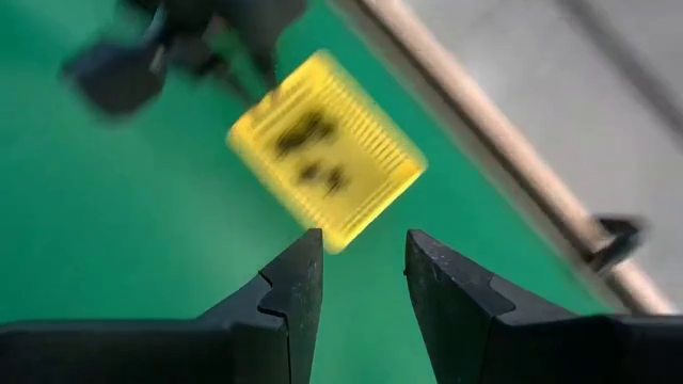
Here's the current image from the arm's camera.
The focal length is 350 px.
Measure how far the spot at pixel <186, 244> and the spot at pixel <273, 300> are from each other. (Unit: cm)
My estimate is 33.7 cm.
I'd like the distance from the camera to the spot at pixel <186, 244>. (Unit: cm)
The spot at pixel <186, 244> sits about 36.4 cm away.
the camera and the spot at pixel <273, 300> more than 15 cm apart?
no
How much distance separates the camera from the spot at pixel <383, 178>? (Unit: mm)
It's roughly 379 mm from the lens.
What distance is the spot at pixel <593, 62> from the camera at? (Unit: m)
1.311 m.
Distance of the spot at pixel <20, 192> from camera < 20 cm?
no
